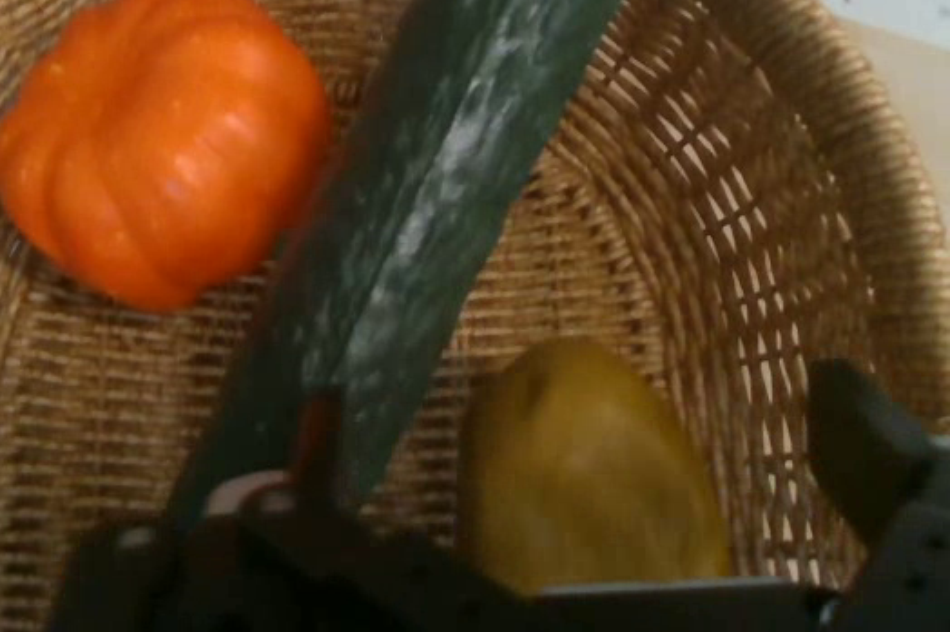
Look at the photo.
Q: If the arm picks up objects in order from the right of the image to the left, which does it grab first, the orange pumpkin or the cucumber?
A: the cucumber
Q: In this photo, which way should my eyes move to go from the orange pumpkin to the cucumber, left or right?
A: right
